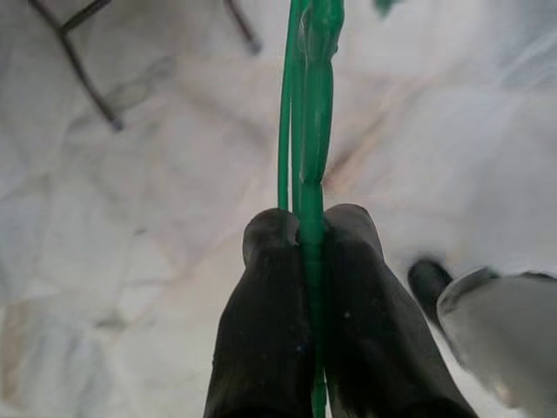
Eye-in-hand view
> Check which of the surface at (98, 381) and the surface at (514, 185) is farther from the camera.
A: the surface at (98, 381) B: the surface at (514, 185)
A
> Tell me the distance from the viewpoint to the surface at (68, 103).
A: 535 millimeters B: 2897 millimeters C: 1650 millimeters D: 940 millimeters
D
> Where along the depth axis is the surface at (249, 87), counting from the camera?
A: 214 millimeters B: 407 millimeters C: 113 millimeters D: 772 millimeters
D
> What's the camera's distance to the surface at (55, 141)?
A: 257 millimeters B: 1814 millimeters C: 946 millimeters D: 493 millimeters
C
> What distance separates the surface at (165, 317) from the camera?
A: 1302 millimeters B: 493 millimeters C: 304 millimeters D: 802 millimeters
D
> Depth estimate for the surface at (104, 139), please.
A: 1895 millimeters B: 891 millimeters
B
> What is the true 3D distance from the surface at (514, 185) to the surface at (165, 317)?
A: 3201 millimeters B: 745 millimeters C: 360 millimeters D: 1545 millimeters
B
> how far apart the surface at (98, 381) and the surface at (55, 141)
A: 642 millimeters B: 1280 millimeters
A
